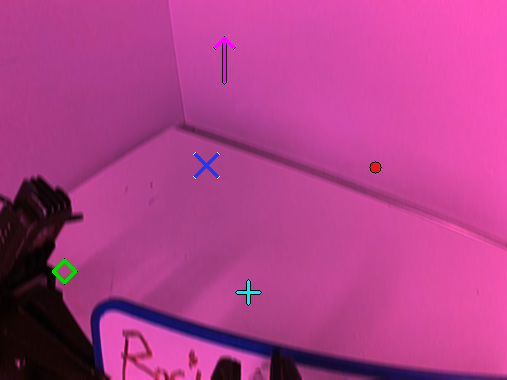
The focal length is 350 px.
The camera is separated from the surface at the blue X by 0.605 meters.
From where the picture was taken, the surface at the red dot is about 0.534 meters away.
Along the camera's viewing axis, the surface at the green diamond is 0.424 meters out.
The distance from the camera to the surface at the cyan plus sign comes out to 0.397 meters.
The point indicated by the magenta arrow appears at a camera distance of 0.575 meters.
